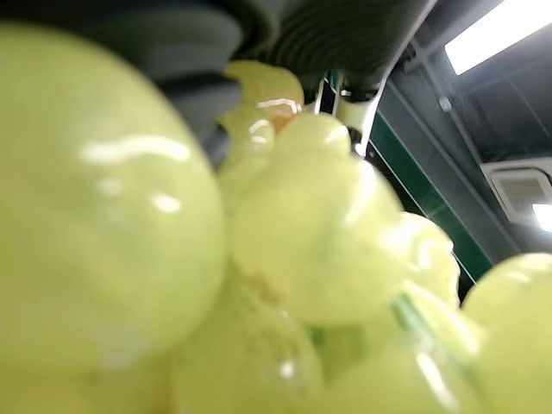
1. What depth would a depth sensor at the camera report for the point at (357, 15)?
0.071 metres
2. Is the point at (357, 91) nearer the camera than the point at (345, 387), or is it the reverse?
the point at (345, 387)
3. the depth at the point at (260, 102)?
0.065 metres
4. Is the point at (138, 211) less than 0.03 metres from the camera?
no
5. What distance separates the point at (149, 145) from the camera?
0.040 metres
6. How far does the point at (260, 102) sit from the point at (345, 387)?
0.061 metres
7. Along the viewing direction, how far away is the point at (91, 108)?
0.036 metres
